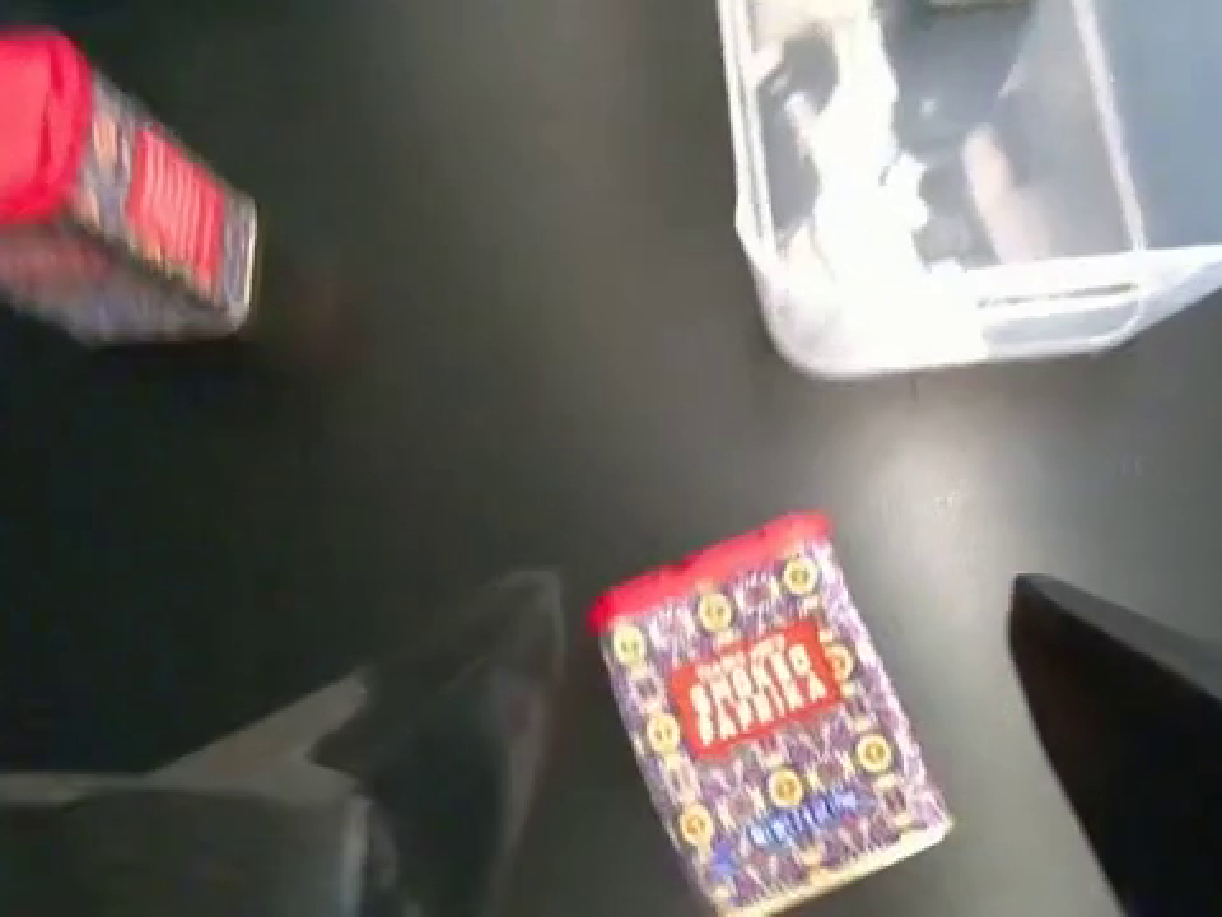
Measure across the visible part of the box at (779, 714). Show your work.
Physical size ≈ 6.0 cm
Opposite edges: (642, 773), (883, 671)
Apparent size = √((883 − 642)² + (773 − 671)²) = 262 px
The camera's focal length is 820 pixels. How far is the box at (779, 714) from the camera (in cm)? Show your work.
Depth = focal length × physical size / apparent size = 820 × 6.0 / 262 = 18.8 cm
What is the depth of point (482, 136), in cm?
28.4
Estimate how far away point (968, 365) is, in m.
0.257
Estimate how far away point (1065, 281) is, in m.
0.184
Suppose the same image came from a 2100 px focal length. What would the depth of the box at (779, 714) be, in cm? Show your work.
Depth = focal length × physical size / apparent size = 2100 × 6.0 / 262 = 48.1 cm
